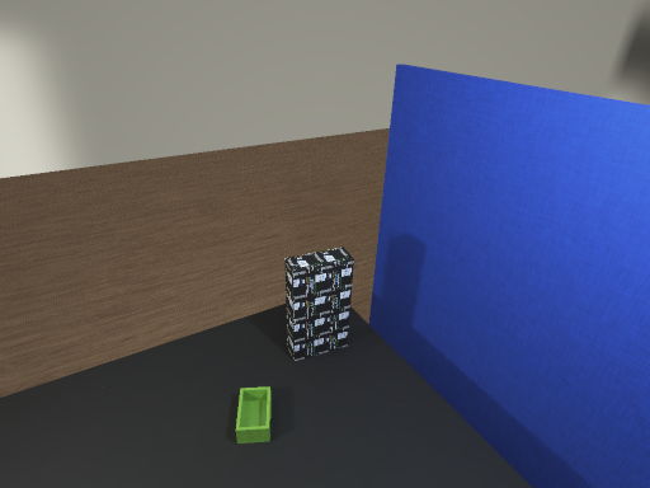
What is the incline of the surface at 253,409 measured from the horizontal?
about 0 deg

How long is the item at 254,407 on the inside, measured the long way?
about 8.1 cm

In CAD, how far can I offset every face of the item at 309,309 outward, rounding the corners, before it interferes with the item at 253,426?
about 10.9 cm

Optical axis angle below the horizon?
about 30 deg

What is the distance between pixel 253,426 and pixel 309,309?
about 24.4 cm

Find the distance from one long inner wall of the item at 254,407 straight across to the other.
about 4.7 cm

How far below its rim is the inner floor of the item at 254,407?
about 3.1 cm

